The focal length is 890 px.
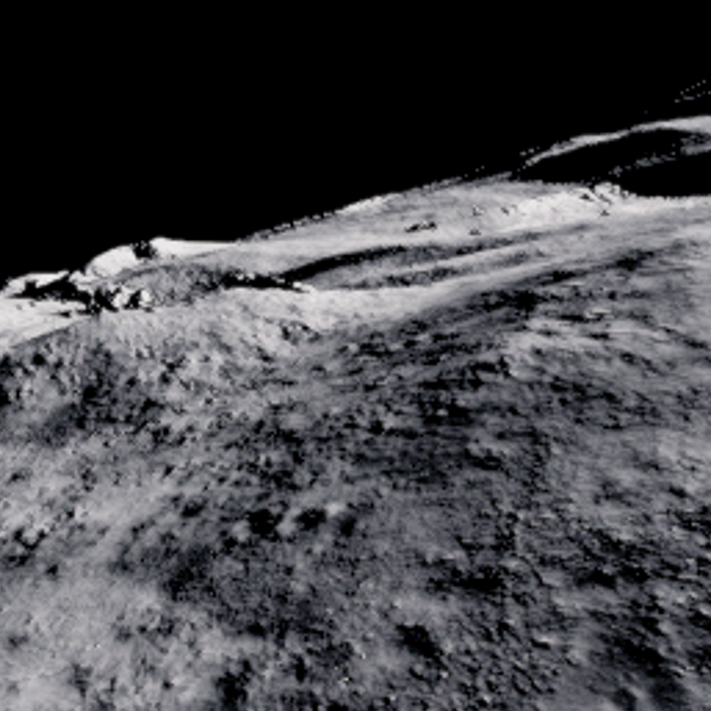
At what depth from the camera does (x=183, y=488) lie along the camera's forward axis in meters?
18.3

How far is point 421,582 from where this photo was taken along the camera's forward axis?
35.9 ft

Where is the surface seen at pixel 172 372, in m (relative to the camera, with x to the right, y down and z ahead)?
(-5.86, 0.27, 30.62)

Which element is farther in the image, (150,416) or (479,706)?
(150,416)

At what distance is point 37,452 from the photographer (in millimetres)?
26450

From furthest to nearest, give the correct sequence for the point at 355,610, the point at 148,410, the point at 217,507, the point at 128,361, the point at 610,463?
the point at 128,361 > the point at 148,410 > the point at 217,507 > the point at 610,463 > the point at 355,610

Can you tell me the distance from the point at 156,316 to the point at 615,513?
2904 centimetres

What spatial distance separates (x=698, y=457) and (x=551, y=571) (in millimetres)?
3019

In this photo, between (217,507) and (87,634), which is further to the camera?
(217,507)

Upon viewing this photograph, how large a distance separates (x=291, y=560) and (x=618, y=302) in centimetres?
1081

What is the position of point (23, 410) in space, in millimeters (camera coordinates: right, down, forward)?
(-10331, 1408, 30201)

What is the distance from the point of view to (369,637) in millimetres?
10241

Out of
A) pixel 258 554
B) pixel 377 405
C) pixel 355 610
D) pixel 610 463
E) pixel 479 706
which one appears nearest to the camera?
pixel 479 706

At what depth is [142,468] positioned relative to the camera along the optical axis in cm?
2129

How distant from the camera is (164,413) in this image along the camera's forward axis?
26.7 m

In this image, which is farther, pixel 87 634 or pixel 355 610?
pixel 87 634

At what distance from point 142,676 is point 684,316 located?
1211cm

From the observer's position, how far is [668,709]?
25.3ft

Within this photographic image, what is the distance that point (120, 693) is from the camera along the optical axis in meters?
10.8

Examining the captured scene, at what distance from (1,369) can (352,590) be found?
1012 inches

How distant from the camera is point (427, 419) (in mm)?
16652

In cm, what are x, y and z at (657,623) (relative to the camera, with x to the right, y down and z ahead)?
(286, 242, 874)

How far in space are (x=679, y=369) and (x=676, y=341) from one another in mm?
1589
